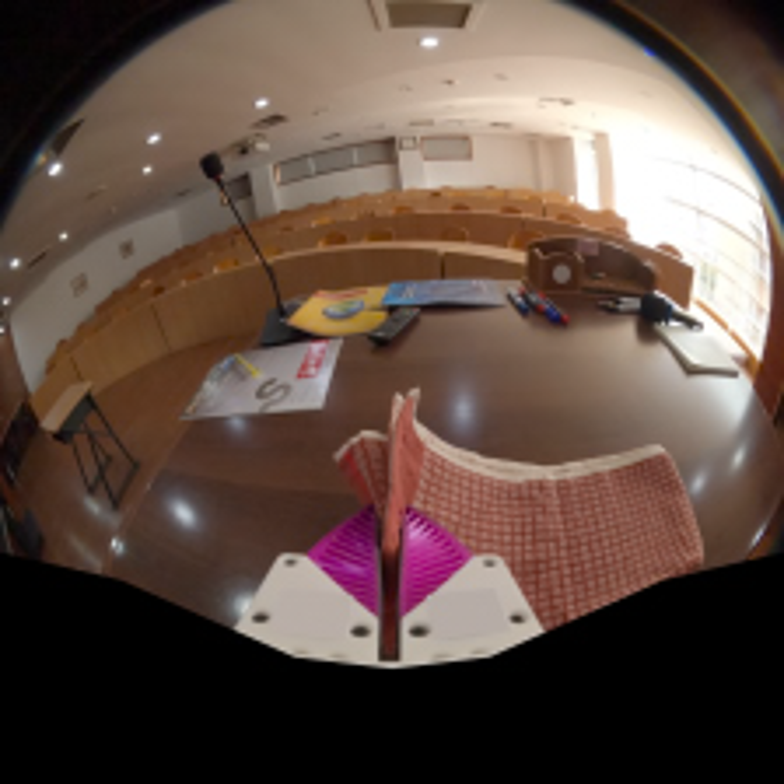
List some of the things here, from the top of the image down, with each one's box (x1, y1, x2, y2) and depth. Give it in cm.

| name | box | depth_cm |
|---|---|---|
| black gooseneck microphone | [200, 154, 308, 346] | 62.2 |
| brown wooden desk organizer | [528, 238, 658, 298] | 66.9 |
| blue booklet | [382, 280, 504, 304] | 74.2 |
| yellow folder | [287, 287, 388, 336] | 64.5 |
| black remote control | [368, 308, 420, 346] | 60.0 |
| white printed paper | [182, 340, 343, 420] | 49.5 |

